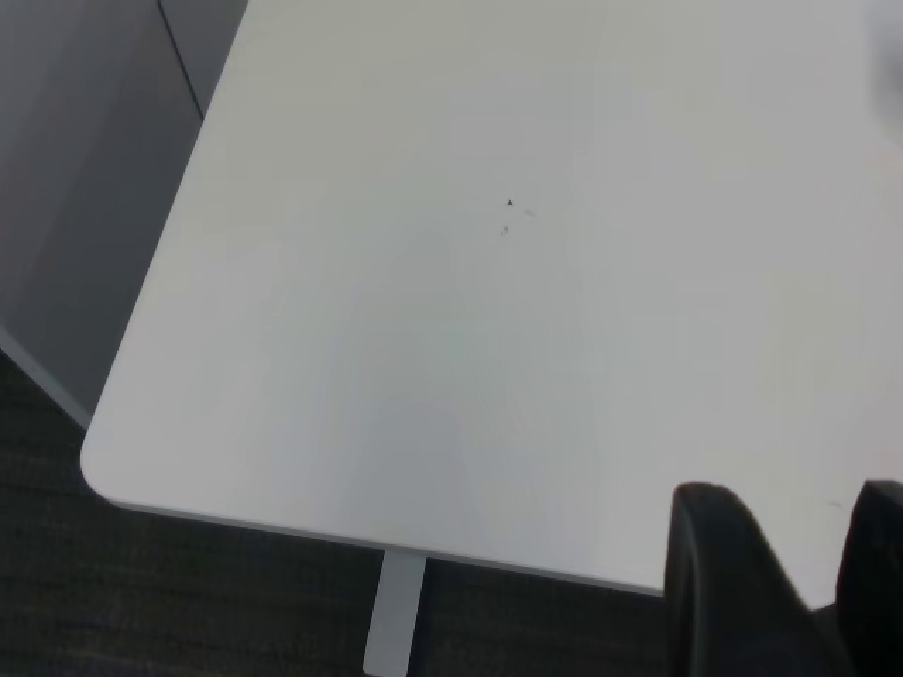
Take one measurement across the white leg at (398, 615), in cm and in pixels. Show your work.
Physical span ~ 5.5 cm
Edge pixels: (373, 611), (415, 618)
Apparent span = sqrt((415 - 373)**2 + (618 - 611)**2) = 43 px
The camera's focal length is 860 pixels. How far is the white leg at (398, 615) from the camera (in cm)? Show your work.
Distance = focal length * physical span / apparent span = 860 * 5.5 / 43 = 110.0 cm
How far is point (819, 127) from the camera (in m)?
0.597
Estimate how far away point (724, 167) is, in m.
0.585
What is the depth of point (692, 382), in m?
0.514
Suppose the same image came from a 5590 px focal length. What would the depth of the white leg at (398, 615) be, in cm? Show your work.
Distance = focal length * physical span / apparent span = 5590 * 5.5 / 43 = 715.0 cm
